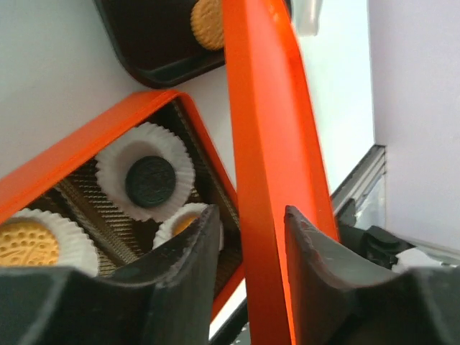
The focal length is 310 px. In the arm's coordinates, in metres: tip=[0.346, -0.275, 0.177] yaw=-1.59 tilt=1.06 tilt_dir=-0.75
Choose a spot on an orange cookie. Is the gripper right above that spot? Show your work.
Orange cookie: pixel (21, 244)
Where the gripper would land: (251, 210)
Gap right in the picture ~ -0.062 m
Gap up in the picture ~ -0.035 m
Picture right, in the arm's axes = (cos(yaw), sin(yaw)) = (cos(-1.59), sin(-1.59)) = (-0.019, -1.000)
Picture up, in the arm's axes = (-sin(yaw), cos(yaw)) = (1.000, -0.019)
Move = gap right * picture right + gap up * picture up = -0.062 * (-0.019, -1.000) + (-0.035) * (1.000, -0.019) = (-0.034, 0.063) m
New position = tip + move = (0.346, -0.275) + (-0.034, 0.063) = (0.312, -0.212) m
Length of the move = sqrt((-0.034)**2 + 0.063**2) = 0.072 m
Lined up (within 0.02 m)? 0.072 >= 0.02, so no
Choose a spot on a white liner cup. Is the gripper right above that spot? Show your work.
White liner cup: pixel (148, 140)
Where the gripper would land: (251, 210)
Gap right in the picture ~ 0.032 m (as if seen from straight overhead; perspective puts the point's pixel left of the landing spot)
Gap up in the picture ~ 0.027 m
Picture right, in the arm's axes = (cos(yaw), sin(yaw)) = (cos(-1.59), sin(-1.59)) = (-0.019, -1.000)
Picture up, in the arm's axes = (-sin(yaw), cos(yaw)) = (1.000, -0.019)
Move = gap right * picture right + gap up * picture up = 0.032 * (-0.019, -1.000) + 0.027 * (1.000, -0.019) = (0.026, -0.033) m
New position = tip + move = (0.346, -0.275) + (0.026, -0.033) = (0.372, -0.308) m
Length of the move = sqrt(0.026**2 + (-0.033)**2) = 0.042 m
Lined up (within 0.02 m)? 0.042 >= 0.02, so no
